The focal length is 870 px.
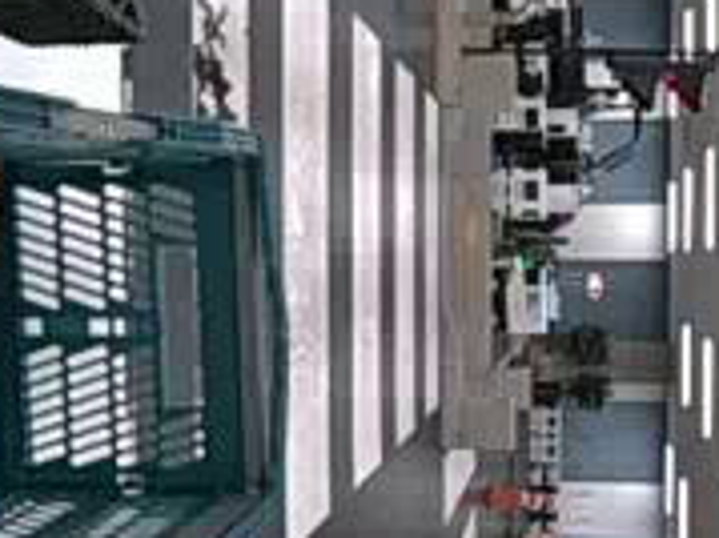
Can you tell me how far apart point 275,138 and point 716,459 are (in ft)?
26.382

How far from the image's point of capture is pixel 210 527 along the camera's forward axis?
1.413ft

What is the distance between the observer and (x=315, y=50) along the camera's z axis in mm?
3569

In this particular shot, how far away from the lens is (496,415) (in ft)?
21.932

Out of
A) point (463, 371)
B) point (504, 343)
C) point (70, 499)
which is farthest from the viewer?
point (504, 343)

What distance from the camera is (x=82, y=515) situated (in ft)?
1.513

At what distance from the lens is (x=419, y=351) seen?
5.723m

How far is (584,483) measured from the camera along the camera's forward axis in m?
13.521

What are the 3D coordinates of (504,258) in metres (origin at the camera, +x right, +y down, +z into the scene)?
(1.559, -0.106, 9.232)

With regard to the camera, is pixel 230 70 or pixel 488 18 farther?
pixel 488 18

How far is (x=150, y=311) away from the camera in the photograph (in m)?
0.492

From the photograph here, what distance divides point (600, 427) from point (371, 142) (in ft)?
33.856

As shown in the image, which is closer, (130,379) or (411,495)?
(130,379)

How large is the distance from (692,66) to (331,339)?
12.540 ft

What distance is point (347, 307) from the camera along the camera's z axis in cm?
399.7

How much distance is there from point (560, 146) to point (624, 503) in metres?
6.587

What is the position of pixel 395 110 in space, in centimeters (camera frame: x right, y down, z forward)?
(21.8, -90.1, 500.2)

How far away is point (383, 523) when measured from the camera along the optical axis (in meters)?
4.711

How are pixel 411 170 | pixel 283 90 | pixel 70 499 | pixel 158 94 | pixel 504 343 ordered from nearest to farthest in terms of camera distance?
1. pixel 70 499
2. pixel 158 94
3. pixel 283 90
4. pixel 411 170
5. pixel 504 343

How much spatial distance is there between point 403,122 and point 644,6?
9636 mm

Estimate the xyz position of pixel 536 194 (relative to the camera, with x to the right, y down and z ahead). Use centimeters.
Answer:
(189.3, -79.2, 916.5)

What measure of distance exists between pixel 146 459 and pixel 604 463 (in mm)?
13884

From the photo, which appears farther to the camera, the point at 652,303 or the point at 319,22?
the point at 652,303
